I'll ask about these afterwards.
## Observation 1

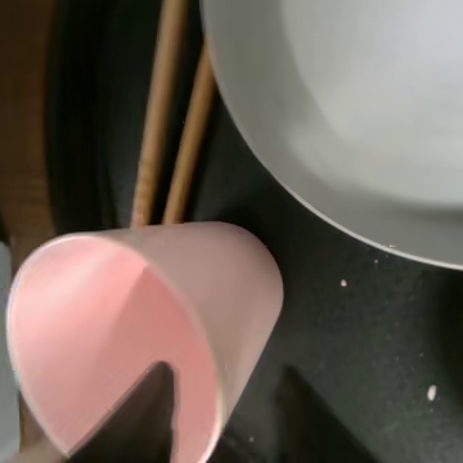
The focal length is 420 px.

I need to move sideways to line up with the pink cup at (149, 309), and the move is 2.9 centimetres to the left.
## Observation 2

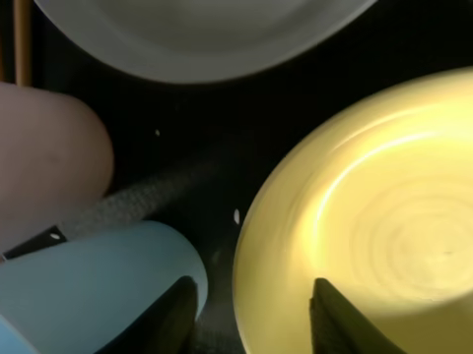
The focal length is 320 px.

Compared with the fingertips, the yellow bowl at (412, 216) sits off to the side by 5.8 centimetres to the right.
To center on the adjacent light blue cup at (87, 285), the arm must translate left.
